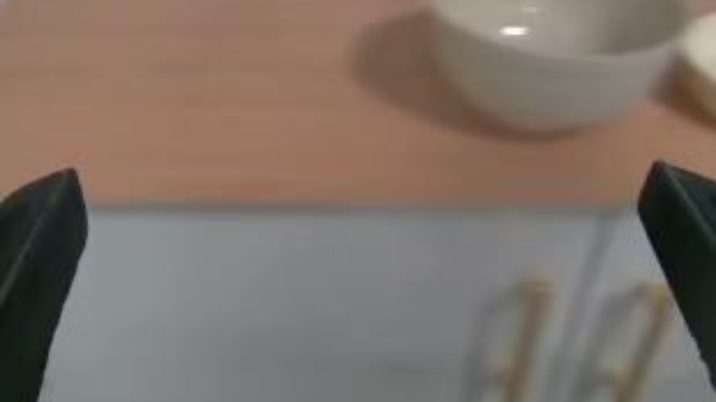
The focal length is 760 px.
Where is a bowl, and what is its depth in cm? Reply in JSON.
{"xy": [550, 28], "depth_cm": 47.2}
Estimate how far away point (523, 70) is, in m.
0.369
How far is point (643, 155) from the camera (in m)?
0.409
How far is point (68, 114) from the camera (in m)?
0.430
